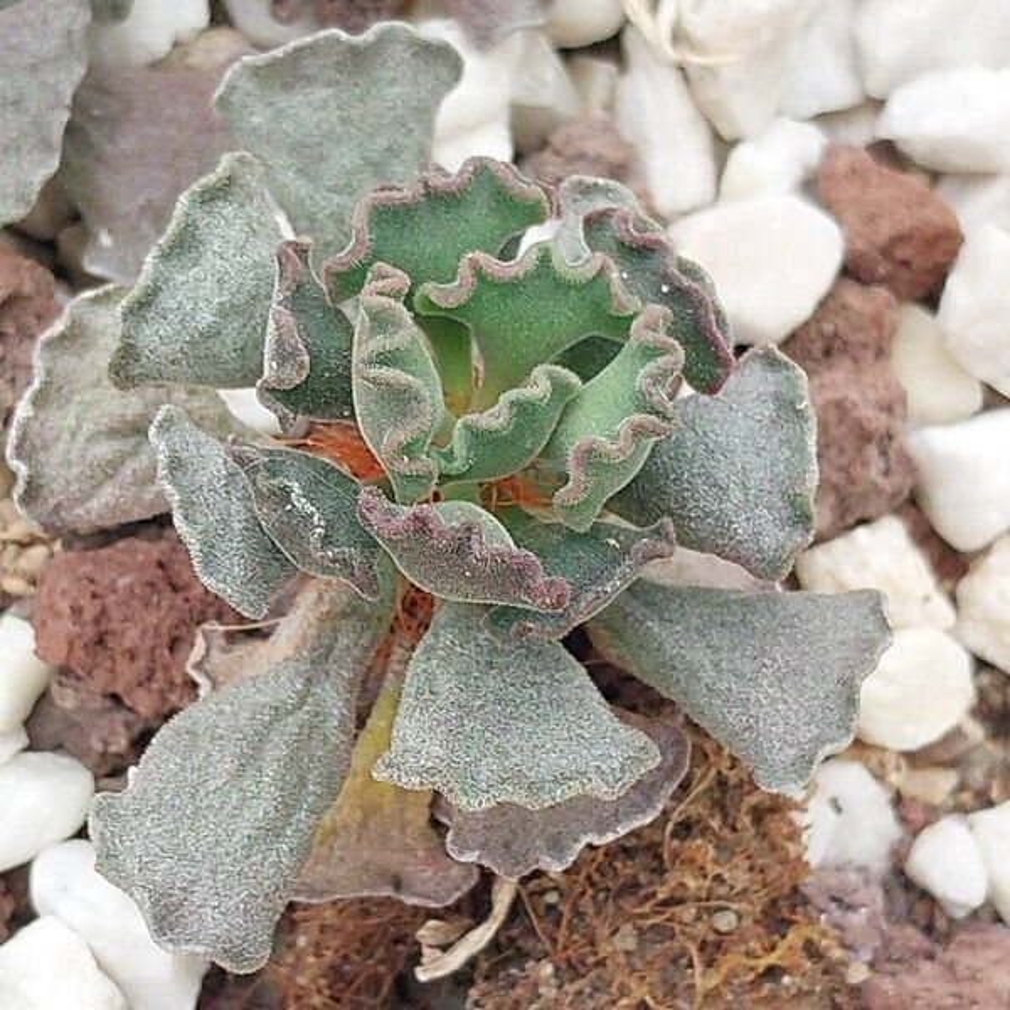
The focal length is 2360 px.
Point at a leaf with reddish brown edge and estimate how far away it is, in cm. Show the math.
Position in the image: (751, 667)
Edges: (590, 623), (855, 694)
Size in pixels = sqrt((855 - 590)**2 + (694 - 623)**2) = 274 px
Physical size ~ 2.2 cm
Distance = focal length * physical size / size in pixels = 2360 * 2.2 / 274 = 18.9 cm
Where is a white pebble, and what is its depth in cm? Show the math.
Position in the image: (664, 130)
Edges: (628, 27), (692, 209)
Size in pixels = sqrt((692 - 628)**2 + (209 - 27)**2) = 193 px
Physical size ~ 1.9 cm
Distance = focal length * physical size / size in pixels = 2360 * 1.9 / 193 = 23.2 cm
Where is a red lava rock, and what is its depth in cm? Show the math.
Position in the image: (854, 406)
Edges: (844, 278), (861, 520)
Size in pixels = sqrt((861 - 844)**2 + (520 - 278)**2) = 243 px
Physical size ~ 2.2 cm
Distance = focal length * physical size / size in pixels = 2360 * 2.2 / 243 = 21.4 cm
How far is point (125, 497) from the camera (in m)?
0.205
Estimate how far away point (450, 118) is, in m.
0.223
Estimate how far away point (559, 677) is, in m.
0.188
